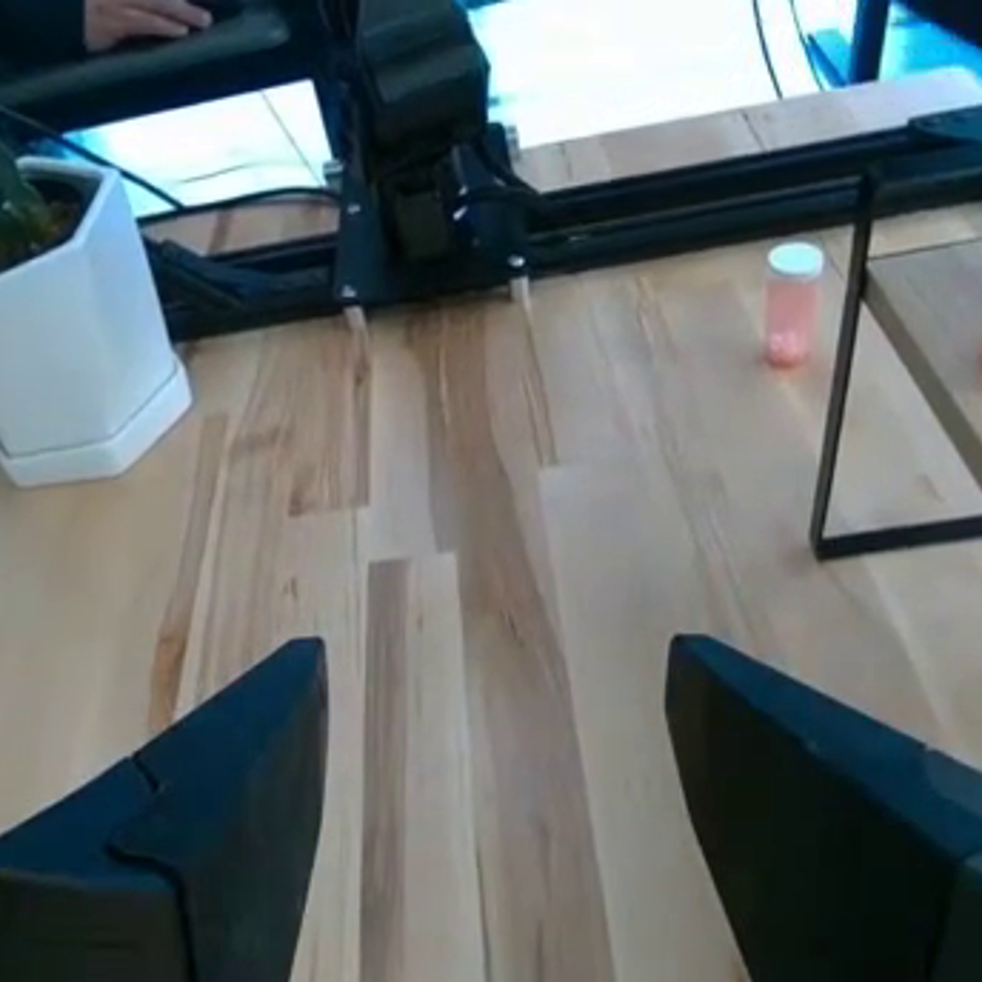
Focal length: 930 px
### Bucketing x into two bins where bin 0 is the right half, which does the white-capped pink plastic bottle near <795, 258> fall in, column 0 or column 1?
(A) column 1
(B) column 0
(B) column 0

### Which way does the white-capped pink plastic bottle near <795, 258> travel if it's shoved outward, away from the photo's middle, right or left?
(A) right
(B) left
(A) right

